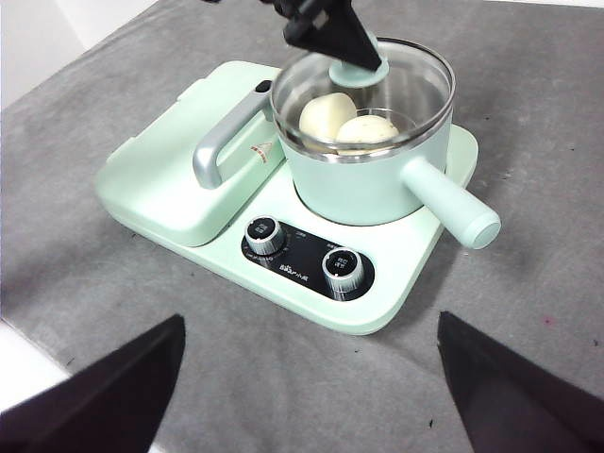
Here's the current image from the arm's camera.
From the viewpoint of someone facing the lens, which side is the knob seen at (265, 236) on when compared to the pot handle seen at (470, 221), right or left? Right
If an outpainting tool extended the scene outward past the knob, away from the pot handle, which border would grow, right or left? Left
